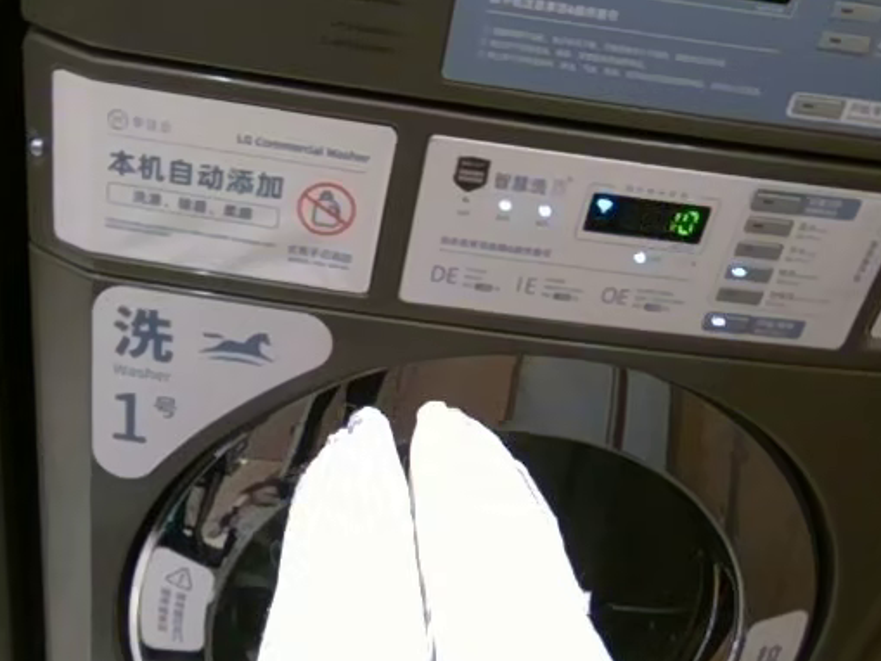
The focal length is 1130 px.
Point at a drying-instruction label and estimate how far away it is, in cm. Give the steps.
Location: (227, 189)
Endpoints: (53, 157), (381, 214)
Span in pixels = sqrt((381 - 53)^2 + (214 - 157)^2) = 333 px
Actual span: about 18.8 cm
Depth = focal length * actual span / span in pixels = 1130 * 18.8 / 333 = 63.8 cm
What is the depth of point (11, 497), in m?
0.864
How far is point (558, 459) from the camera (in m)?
0.769
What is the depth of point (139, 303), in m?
0.688
